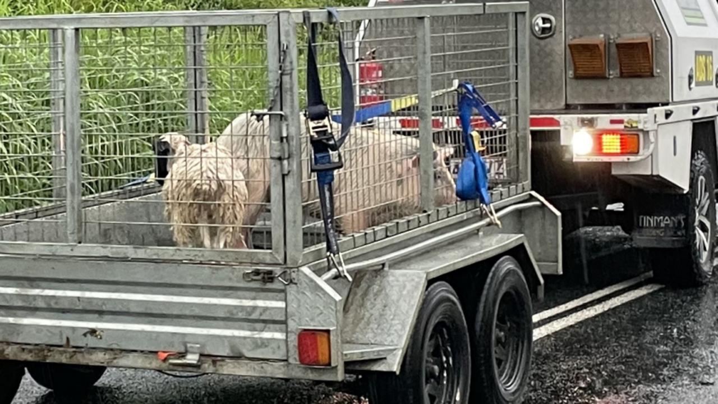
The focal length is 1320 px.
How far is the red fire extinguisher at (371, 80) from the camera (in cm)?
653.9
